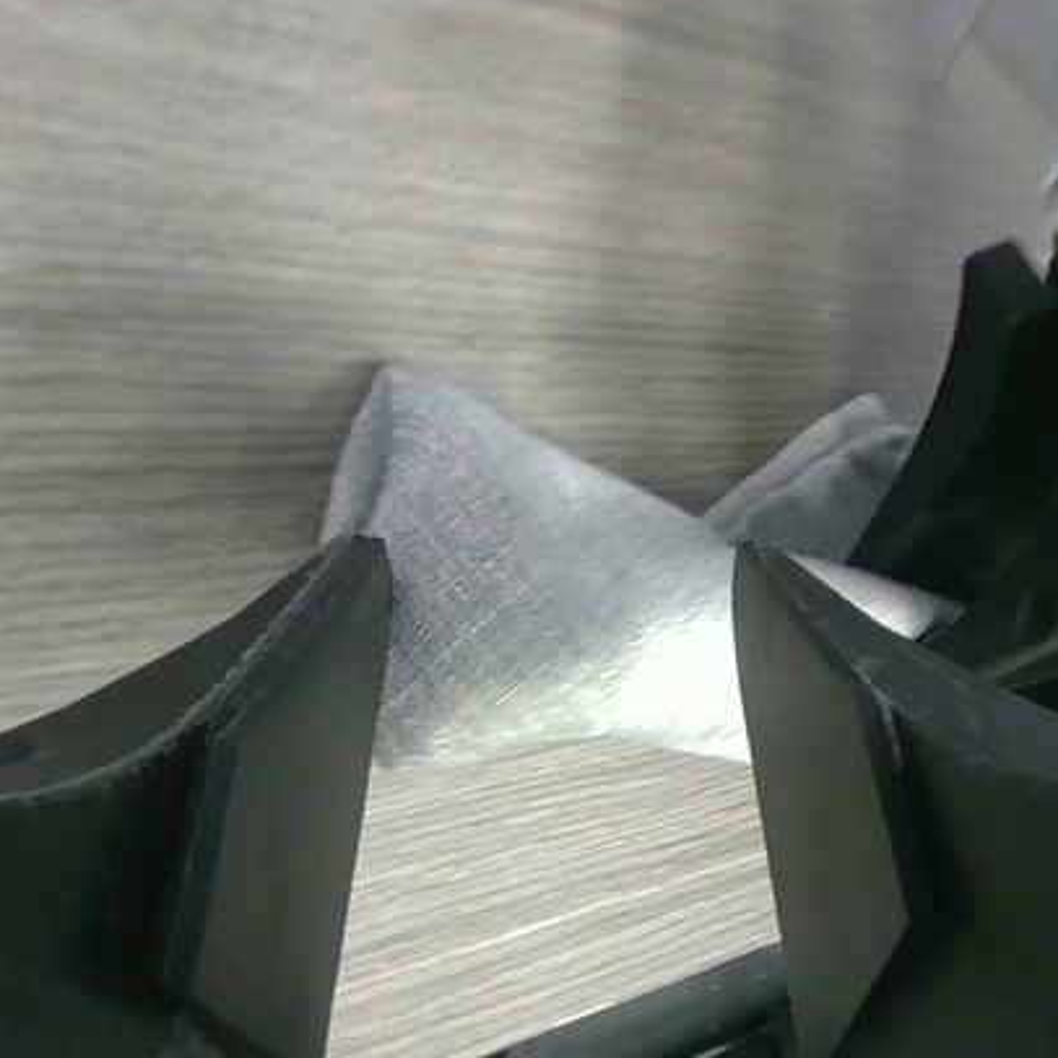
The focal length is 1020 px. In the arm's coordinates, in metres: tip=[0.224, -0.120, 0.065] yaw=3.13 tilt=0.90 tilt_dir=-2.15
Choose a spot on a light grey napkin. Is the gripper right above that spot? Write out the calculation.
Light grey napkin: at (560, 596)
Going straight down, the gripper lands at: (446, 518)
Error right in the picture ≈ 0.016 m
Error up in the picture ≈ -0.014 m
Picture right, in the arm's axes = (cos(yaw), sin(yaw)) = (cos(3.13), sin(3.13)) = (-1.000, 0.012)
Picture up, in the arm's axes = (-sin(yaw), cos(yaw)) = (-0.012, -1.000)
Move = error right × picture right + error up × picture up = 0.016 × (-1.000, 0.012) + (-0.014) × (-0.012, -1.000) = (-0.016, 0.014) m
Goal = tip + move = (0.224, -0.120) + (-0.016, 0.014) = (0.208, -0.106) m
Length of the move = √((-0.016)² + 0.014²) = 0.021 m
Lined up (within 0.02 m)? 0.021 ≥ 0.02, so no
